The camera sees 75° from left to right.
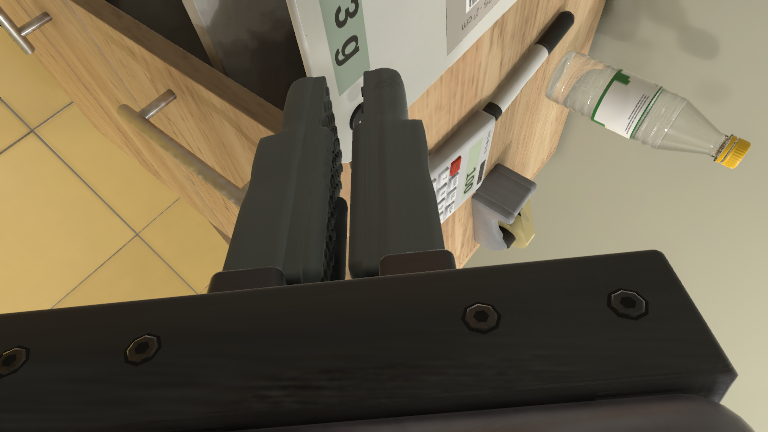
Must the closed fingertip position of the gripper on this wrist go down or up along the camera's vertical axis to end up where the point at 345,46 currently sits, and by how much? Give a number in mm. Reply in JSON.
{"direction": "up", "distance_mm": 48}

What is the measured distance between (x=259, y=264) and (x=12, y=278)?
1.27m

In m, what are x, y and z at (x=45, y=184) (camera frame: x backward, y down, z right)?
(-1.033, -0.064, -0.693)

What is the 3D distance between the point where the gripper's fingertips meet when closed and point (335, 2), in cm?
8.7

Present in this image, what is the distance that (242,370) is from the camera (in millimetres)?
61

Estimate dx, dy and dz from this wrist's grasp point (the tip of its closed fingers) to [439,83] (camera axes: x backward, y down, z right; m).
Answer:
(-0.223, -0.068, 0.051)

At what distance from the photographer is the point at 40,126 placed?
965 mm

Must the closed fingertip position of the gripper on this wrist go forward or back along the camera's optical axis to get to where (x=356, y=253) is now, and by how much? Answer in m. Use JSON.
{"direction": "back", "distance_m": 0.062}

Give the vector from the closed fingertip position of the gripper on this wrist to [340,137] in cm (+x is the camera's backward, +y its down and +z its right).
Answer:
(-12.1, -1.2, -1.4)

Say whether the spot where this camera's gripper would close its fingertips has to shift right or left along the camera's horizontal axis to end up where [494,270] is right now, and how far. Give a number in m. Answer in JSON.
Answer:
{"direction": "right", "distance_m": 0.024}

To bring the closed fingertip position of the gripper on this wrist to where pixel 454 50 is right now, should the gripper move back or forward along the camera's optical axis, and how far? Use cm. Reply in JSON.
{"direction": "forward", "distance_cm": 17.3}

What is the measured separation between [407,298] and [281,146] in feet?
0.20

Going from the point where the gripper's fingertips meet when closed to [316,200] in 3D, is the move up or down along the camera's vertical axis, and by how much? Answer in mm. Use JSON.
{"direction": "down", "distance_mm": 27}

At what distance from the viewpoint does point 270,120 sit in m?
0.34

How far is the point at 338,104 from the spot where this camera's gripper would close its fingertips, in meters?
0.11

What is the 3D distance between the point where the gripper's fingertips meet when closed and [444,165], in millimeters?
282

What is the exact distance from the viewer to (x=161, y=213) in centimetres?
133.0

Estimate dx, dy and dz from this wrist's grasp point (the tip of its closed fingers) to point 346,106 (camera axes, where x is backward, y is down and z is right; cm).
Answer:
(-11.0, -2.7, -1.0)

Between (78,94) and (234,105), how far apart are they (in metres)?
0.59

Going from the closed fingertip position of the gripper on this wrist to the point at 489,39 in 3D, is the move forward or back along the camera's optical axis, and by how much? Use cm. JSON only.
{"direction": "forward", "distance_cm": 25.2}
